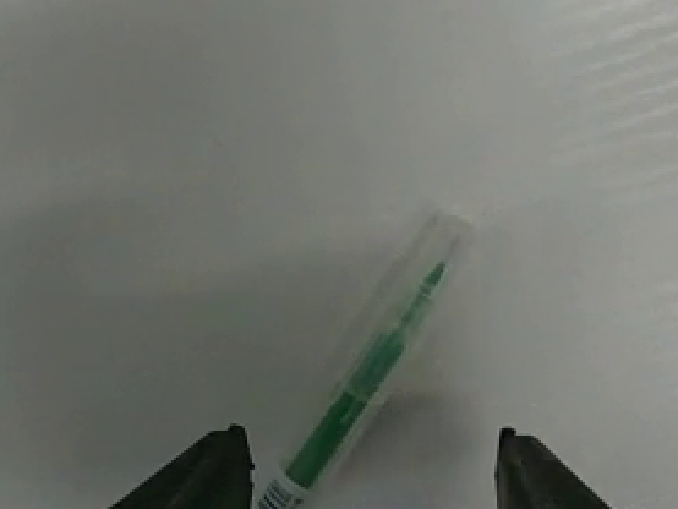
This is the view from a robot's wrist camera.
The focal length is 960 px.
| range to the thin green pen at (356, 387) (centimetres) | 16.9 |
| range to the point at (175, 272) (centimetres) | 16.6 |
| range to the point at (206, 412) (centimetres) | 17.3 |
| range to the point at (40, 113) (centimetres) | 16.1 |
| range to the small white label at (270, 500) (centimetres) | 17.7 |
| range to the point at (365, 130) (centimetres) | 15.7 |
